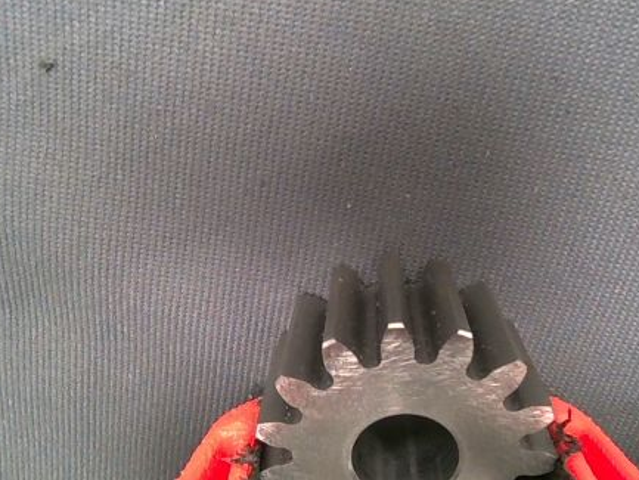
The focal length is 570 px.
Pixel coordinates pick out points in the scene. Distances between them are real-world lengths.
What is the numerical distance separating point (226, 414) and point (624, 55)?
77mm

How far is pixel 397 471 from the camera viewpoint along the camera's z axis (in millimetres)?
82

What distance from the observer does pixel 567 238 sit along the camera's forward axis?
0.088 m

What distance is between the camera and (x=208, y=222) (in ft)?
0.305

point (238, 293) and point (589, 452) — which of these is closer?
point (589, 452)

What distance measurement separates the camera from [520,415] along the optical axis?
0.073m

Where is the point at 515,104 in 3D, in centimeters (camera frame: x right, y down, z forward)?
(2.8, -2.0, 8.2)

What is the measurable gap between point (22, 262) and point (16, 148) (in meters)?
0.020

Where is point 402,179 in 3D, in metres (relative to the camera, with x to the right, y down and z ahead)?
(0.013, -0.009, 0.087)

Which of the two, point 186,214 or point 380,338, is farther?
point 186,214

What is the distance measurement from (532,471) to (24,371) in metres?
0.092

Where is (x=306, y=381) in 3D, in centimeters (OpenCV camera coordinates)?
(-0.2, 1.8, 7.2)

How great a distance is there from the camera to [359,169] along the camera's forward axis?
87mm

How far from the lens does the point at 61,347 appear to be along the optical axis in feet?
0.347

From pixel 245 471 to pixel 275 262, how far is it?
0.109 ft

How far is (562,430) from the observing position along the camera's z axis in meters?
0.079

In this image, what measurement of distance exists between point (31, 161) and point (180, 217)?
0.082 feet

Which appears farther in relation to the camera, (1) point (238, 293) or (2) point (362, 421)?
(1) point (238, 293)

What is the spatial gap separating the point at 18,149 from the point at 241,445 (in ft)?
0.191

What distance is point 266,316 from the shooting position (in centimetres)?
9.8

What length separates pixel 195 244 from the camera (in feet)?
0.310
